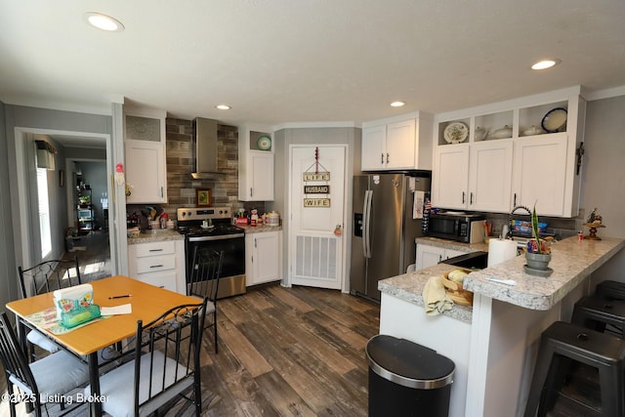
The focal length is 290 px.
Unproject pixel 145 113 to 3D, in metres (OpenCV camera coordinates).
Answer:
(-1.94, -1.10, 3.39)

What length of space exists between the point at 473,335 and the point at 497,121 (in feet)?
8.98

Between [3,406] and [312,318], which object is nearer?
[3,406]

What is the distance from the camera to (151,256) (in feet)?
10.7

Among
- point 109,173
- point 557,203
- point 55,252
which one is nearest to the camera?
point 557,203

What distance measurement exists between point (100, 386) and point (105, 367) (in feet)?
3.29

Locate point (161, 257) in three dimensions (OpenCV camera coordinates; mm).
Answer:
(-1714, 555, 3332)

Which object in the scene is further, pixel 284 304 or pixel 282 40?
pixel 284 304

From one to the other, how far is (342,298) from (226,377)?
189cm

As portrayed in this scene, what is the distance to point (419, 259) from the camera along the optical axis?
11.1 ft

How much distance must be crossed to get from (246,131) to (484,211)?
125 inches

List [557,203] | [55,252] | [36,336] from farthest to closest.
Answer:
[55,252] → [557,203] → [36,336]

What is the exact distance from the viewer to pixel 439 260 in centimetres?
321

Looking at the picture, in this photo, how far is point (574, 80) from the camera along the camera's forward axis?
7.72 feet

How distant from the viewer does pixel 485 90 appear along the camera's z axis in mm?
2586

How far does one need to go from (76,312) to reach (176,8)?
65.7 inches

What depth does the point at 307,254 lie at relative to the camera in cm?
411

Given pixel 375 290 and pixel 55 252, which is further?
pixel 55 252

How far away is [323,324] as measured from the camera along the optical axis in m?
3.06

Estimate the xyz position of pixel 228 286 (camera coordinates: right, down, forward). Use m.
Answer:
(-1.07, 0.99, 3.72)

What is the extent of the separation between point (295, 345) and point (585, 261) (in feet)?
7.18

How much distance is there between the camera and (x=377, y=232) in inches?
140

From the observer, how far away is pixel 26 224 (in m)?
3.02
